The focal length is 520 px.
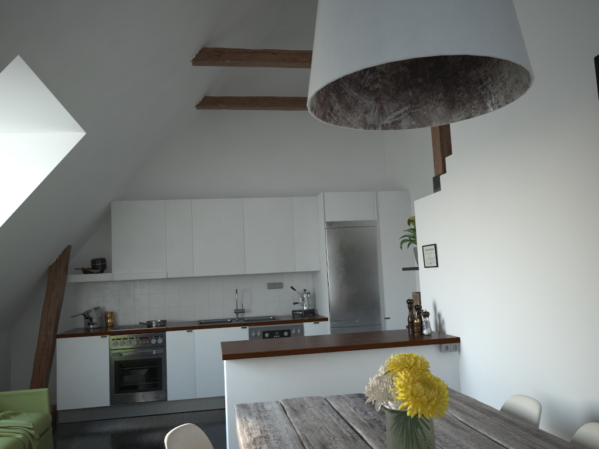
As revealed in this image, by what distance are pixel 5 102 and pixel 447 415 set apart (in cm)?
313

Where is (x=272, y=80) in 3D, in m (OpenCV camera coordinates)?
(-0.36, -1.91, 6.88)

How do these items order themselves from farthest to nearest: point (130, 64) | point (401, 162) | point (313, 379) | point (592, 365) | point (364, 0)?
1. point (401, 162)
2. point (130, 64)
3. point (313, 379)
4. point (592, 365)
5. point (364, 0)

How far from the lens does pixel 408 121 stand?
1.99m

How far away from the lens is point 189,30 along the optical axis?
4388 millimetres

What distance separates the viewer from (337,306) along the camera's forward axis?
19.4 ft

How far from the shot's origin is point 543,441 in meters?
1.84

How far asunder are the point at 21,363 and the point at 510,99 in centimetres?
617

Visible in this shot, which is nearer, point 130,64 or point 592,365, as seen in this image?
point 592,365

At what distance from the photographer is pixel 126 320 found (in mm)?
6260

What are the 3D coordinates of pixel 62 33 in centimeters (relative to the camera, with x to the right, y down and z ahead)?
(-129, -104, 282)

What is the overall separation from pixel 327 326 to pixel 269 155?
92.5 inches

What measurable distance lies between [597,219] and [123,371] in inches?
188

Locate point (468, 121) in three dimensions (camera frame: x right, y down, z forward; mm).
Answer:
(1135, -690, 3488)

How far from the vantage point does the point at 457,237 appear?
12.1 ft

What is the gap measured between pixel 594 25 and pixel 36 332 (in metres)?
6.18

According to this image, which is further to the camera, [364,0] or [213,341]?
[213,341]

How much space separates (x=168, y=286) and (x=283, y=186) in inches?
75.9

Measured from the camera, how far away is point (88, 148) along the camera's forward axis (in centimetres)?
425

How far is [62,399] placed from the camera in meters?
5.37

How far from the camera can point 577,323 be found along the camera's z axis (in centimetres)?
251

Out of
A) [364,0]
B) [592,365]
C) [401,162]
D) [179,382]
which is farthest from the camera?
[401,162]

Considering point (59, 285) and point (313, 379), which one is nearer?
point (313, 379)
